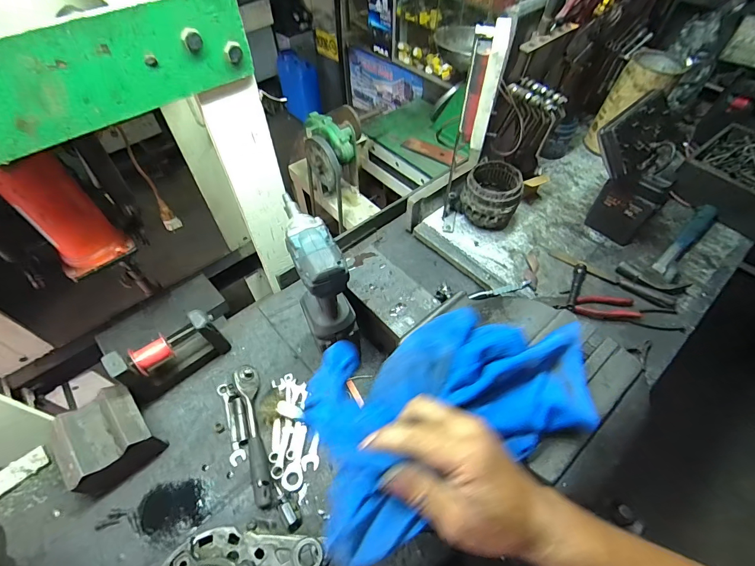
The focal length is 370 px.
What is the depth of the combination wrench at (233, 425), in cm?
66.2
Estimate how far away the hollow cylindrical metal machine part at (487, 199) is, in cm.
88.1
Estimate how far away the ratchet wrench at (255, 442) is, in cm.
64.0
